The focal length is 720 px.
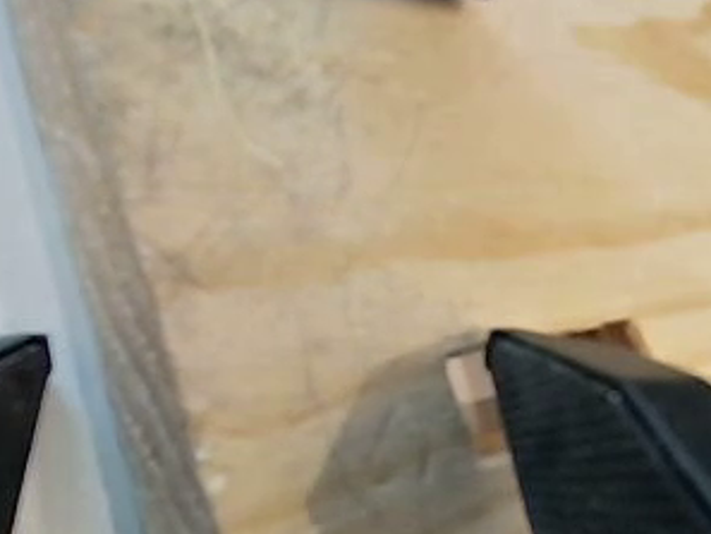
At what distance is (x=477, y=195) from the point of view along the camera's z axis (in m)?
0.123

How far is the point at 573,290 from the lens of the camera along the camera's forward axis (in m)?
0.125

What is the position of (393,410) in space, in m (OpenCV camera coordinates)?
(0.005, 0.019, 0.097)

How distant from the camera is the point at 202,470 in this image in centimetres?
8.1

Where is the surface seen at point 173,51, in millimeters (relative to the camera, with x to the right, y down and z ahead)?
(-27, -31, 106)

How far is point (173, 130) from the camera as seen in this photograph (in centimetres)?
10.0

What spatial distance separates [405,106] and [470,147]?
0.013 m

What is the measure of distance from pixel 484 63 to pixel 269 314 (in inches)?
2.77

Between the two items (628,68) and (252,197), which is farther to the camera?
(628,68)

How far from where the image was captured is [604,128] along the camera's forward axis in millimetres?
150

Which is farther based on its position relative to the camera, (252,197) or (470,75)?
(470,75)

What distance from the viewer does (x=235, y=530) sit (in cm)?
8.1

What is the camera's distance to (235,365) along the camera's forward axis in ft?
0.291

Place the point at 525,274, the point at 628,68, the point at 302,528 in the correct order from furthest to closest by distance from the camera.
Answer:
the point at 628,68 > the point at 525,274 > the point at 302,528

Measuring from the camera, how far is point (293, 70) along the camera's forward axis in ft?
0.374

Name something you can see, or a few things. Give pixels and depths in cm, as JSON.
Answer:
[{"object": "seat board", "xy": [424, 176], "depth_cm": 11.8}]

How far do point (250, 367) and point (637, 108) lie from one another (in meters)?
0.106

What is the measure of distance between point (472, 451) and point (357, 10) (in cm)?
7.5
